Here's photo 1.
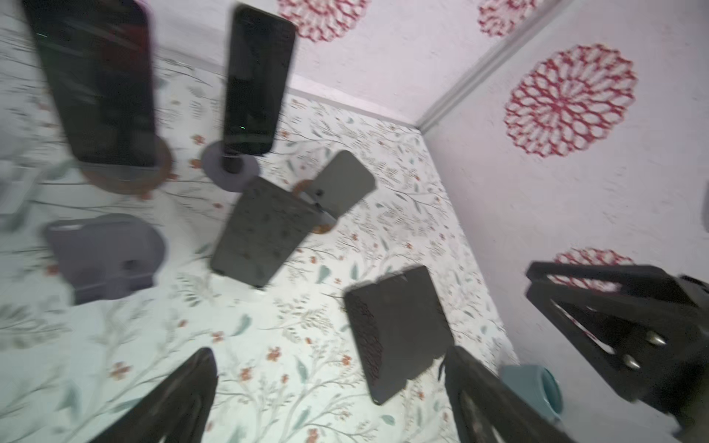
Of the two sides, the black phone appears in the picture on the left.
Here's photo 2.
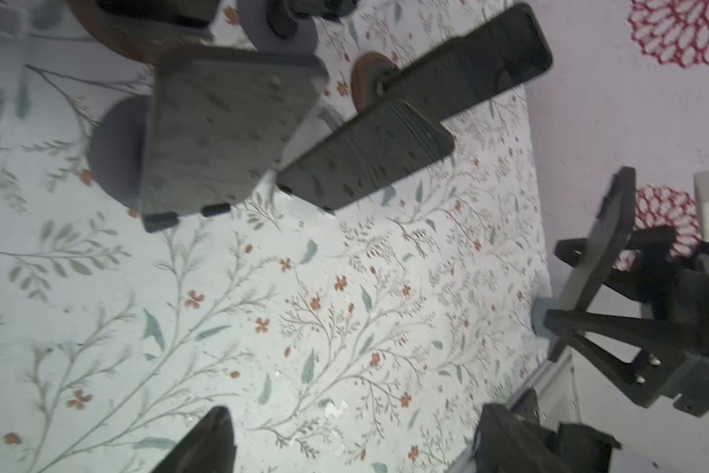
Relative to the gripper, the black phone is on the right.
